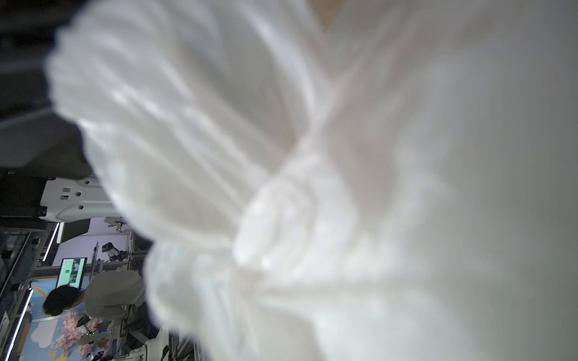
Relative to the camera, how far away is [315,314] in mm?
72

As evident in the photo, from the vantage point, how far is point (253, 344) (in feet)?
0.217

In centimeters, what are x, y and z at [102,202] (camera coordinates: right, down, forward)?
(-26.9, 3.3, 29.7)

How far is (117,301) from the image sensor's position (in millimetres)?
2061

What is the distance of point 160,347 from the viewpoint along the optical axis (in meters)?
0.782

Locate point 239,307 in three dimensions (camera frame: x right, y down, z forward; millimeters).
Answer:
(-45, 116, 197)

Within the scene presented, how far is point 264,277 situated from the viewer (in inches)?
5.25

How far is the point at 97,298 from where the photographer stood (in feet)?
6.467

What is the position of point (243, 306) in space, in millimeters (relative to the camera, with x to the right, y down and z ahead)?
(-41, 115, 197)

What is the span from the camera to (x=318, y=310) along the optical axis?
74mm

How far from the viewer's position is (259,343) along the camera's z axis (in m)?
0.185

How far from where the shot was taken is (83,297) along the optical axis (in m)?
2.034
